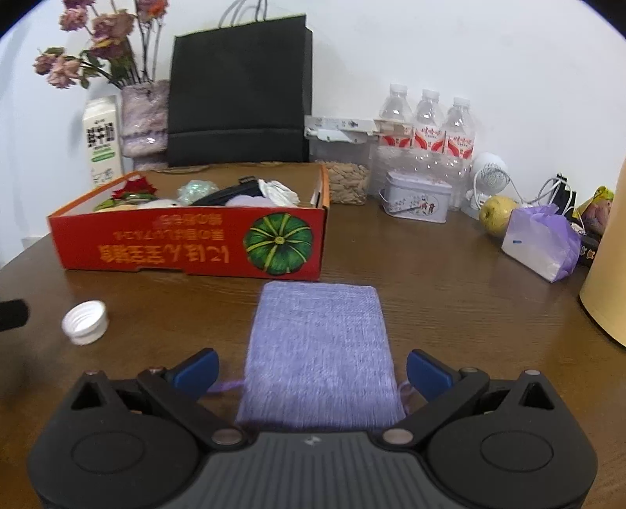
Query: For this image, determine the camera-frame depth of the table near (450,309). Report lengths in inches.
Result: It's 9in away.
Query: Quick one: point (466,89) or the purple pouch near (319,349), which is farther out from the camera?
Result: Point (466,89).
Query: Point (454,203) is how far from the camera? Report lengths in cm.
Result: 49cm or so.
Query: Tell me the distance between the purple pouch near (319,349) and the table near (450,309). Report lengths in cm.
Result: My estimate is 13cm.
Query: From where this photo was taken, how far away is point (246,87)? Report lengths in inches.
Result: It's about 15in away.
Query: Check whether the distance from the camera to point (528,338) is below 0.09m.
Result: No
